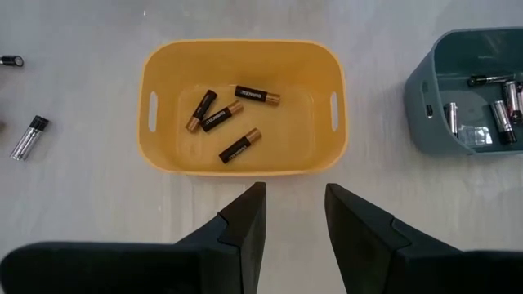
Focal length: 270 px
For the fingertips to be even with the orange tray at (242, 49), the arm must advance 13.4 centimetres.
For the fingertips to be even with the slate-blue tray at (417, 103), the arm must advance 14.2 centimetres.
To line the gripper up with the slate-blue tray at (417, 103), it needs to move 12.9 centimetres to the right.
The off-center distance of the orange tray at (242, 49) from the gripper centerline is 2.8 centimetres to the left.
